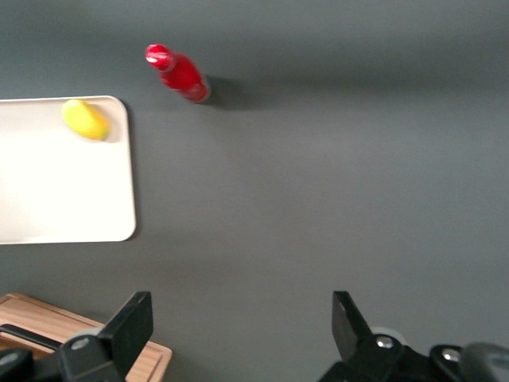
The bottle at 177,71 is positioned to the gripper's left.
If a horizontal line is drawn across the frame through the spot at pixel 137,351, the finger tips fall above it.
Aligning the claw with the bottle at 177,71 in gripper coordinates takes 0.10 metres left and 0.18 metres up.
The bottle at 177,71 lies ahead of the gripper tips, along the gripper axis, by 0.28 metres.
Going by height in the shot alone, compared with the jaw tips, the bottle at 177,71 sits higher.
